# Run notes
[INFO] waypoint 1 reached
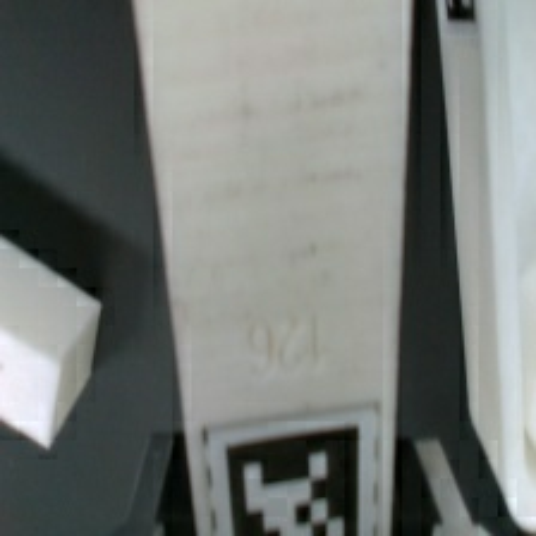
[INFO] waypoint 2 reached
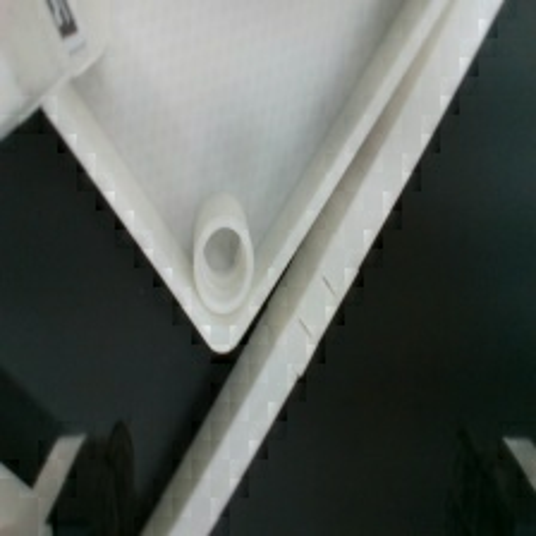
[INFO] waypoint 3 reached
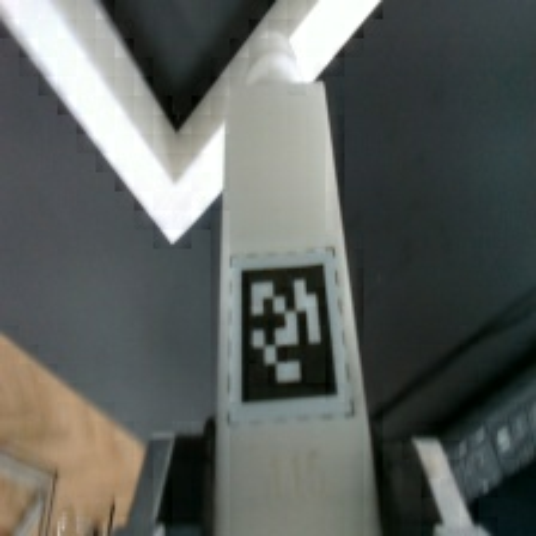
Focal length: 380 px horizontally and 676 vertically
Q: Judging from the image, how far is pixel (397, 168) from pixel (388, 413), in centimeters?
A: 20 cm
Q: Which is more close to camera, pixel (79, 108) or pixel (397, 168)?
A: Pixel (79, 108)
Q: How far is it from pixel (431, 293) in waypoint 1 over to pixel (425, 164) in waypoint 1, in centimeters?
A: 3 cm
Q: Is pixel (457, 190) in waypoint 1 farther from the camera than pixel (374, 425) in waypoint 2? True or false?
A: False
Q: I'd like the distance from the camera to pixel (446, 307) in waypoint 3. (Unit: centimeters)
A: 36 cm
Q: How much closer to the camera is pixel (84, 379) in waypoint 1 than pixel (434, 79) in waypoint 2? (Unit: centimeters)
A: 5 cm
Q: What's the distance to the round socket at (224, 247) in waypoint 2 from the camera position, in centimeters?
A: 23 cm
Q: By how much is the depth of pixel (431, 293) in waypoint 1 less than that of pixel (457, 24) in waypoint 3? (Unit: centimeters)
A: 9 cm
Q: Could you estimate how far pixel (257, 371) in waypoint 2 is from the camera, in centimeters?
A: 23 cm
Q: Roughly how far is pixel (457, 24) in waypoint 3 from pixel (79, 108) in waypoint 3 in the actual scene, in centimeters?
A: 22 cm
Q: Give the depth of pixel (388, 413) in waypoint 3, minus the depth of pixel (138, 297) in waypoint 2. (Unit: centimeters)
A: 19 cm
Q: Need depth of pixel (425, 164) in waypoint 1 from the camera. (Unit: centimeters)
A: 14 cm
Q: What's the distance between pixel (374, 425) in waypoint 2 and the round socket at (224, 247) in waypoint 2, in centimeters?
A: 15 cm
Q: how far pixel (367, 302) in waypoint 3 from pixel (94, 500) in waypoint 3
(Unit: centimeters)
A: 172 cm
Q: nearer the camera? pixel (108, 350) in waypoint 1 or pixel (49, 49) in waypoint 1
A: Pixel (49, 49) in waypoint 1
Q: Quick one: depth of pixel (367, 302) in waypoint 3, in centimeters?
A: 34 cm
